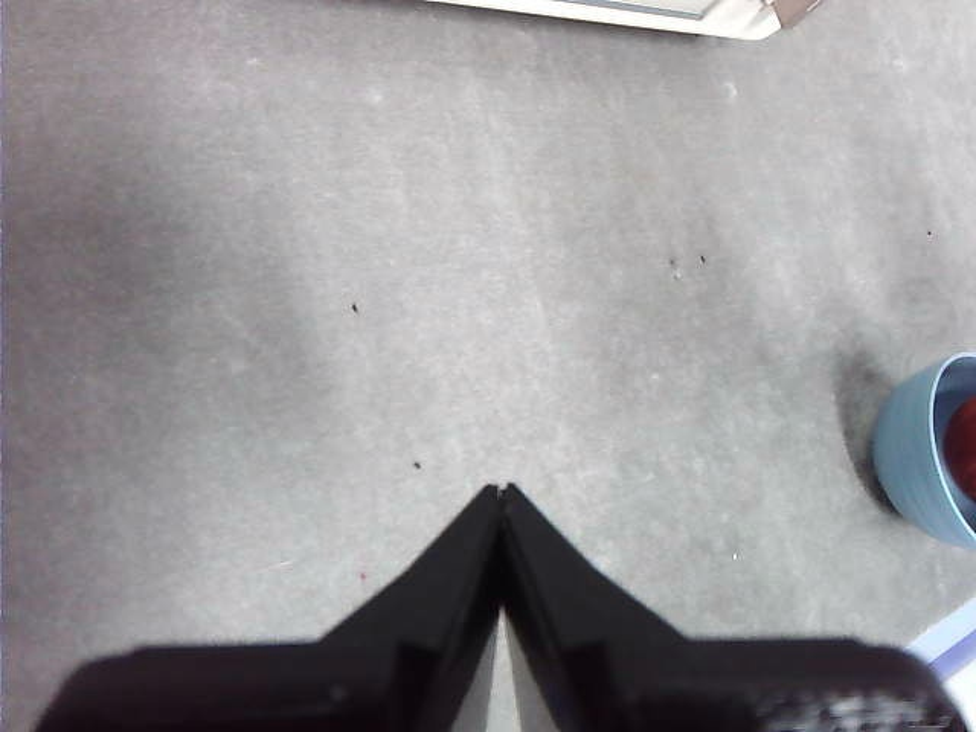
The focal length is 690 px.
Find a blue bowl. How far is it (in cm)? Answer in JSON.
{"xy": [920, 407], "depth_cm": 39.4}
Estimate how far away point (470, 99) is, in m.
0.356
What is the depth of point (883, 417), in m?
0.424
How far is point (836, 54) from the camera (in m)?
0.524
